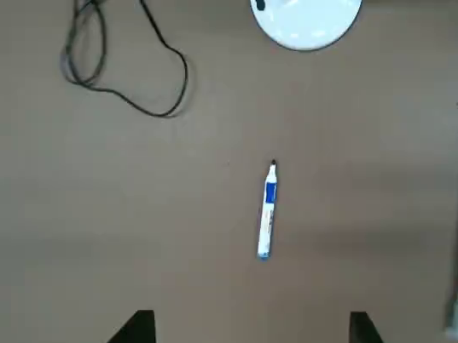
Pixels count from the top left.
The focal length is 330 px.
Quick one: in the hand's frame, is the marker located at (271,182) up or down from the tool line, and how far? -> It's 5cm up in the gripper's frame.
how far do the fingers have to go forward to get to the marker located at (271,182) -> Roughly 30cm ahead of the tips.
